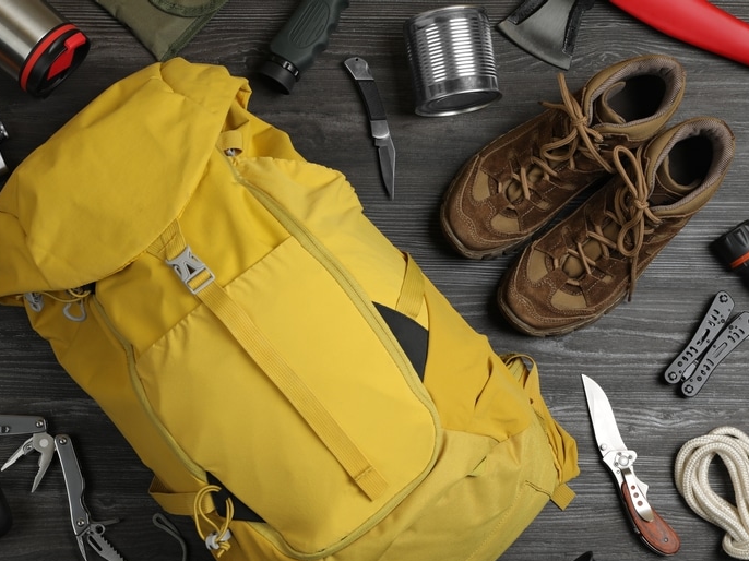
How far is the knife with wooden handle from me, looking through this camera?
103.7 centimeters

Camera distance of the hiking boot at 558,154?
100.3 centimeters

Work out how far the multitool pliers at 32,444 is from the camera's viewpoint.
100.9 centimeters

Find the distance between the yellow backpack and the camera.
85.7 centimeters

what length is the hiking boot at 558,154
26.6 centimeters

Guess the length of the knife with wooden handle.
18.5 centimeters

